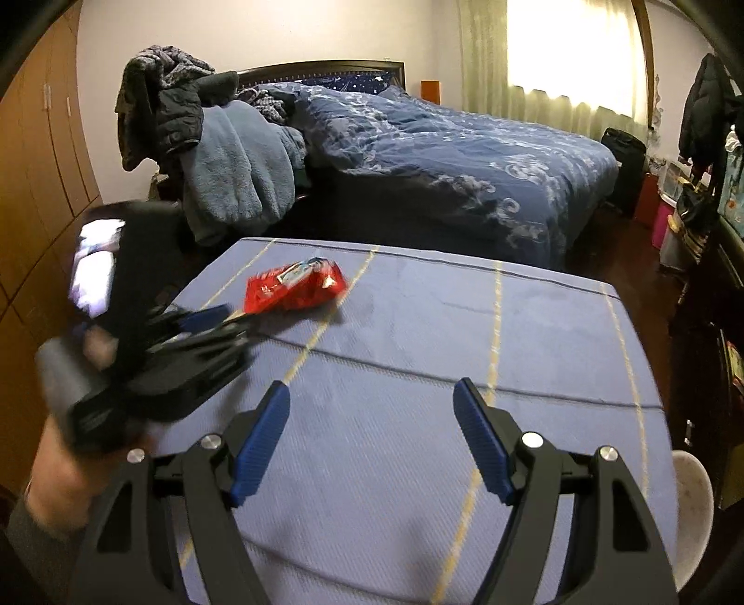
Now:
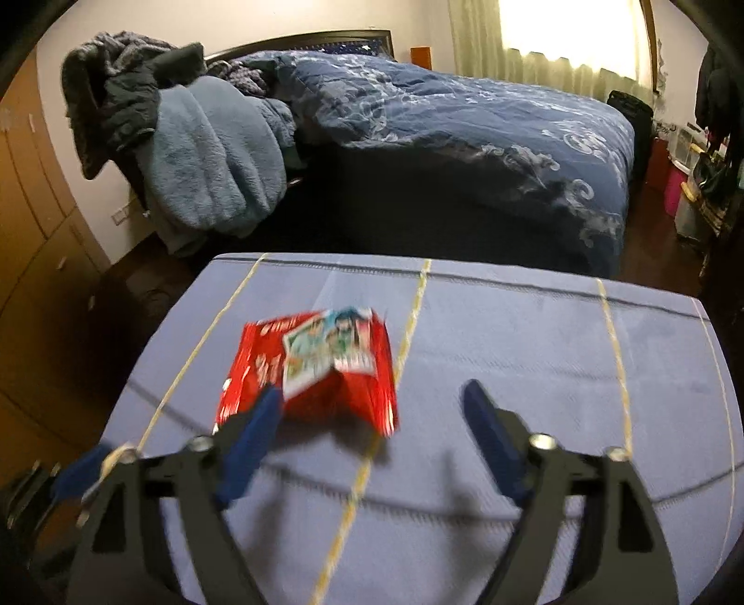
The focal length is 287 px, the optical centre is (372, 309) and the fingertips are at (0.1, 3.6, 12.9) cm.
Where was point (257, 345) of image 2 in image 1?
[259, 285]
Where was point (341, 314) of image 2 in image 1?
[311, 259]
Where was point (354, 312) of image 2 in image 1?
[319, 258]
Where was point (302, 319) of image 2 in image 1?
[288, 267]
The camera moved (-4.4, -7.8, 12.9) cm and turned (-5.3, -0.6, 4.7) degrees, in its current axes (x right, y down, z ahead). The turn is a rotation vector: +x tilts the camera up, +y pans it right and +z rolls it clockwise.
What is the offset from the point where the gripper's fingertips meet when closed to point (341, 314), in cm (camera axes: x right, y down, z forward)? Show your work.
Match in image 1: (311, 259)
Lens distortion: small
Corrected for the turn = (311, 259) rotated by (5.3, 0.6, -4.7) degrees = (308, 236)
Parallax in y = 236 - 314 = -78 px
Pixels from centre = 236 - 309 = -73 px
Depth = (focal length * move down - pixels from centre * move ahead) / parallax = (287 * (-7.8) - (-73) * 12.9) / (-78) = (-2238.6 - (-941.7)) / (-78) = -1296.9 / (-78) = 16.6 cm
Right of the camera = (x - centre x) * depth / focal length = (341 - 372) * 16.6 / 287 = -1.8 cm
Down from the camera = (y - centre y) * depth / focal length = (314 - 309) * 16.6 / 287 = 0.3 cm
From the fingertips = (right, down, depth) - fingertips = (-1.8, 0.3, 16.6) - (0.1, 3.6, 12.9) = (-1.9, -3.3, 3.7) cm
Between the fingers? no
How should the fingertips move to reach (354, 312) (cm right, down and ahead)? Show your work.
Match in image 1: (319, 258)
Lens distortion: small
Corrected for the turn = (319, 258) rotated by (5.3, 0.6, -4.7) degrees = (316, 235)
Parallax in y = 235 - 312 = -77 px
Pixels from centre = 235 - 309 = -74 px
Depth = (focal length * move down - pixels from centre * move ahead) / parallax = (287 * (-7.8) - (-74) * 12.9) / (-77) = (-2238.6 - (-954.6)) / (-77) = -1284 / (-77) = 16.7 cm
Right of the camera = (x - centre x) * depth / focal length = (354 - 372) * 16.7 / 287 = -1.0 cm
Down from the camera = (y - centre y) * depth / focal length = (312 - 309) * 16.7 / 287 = 0.2 cm
From the fingertips = (right, down, depth) - fingertips = (-1.0, 0.2, 16.7) - (0.1, 3.6, 12.9) = (-1.1, -3.4, 3.8) cm
Between the fingers? no
